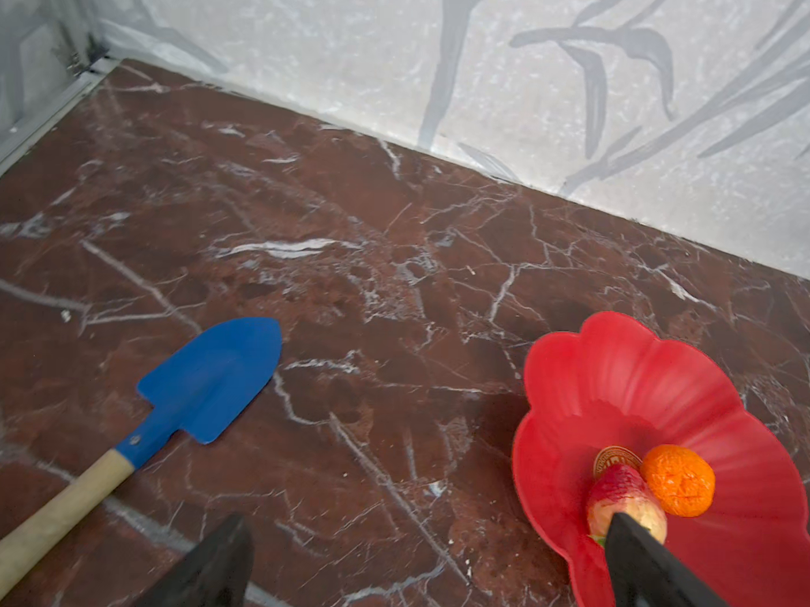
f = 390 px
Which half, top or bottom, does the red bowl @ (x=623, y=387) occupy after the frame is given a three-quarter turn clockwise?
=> Top.
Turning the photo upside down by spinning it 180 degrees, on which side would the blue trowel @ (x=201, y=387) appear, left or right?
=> Right.
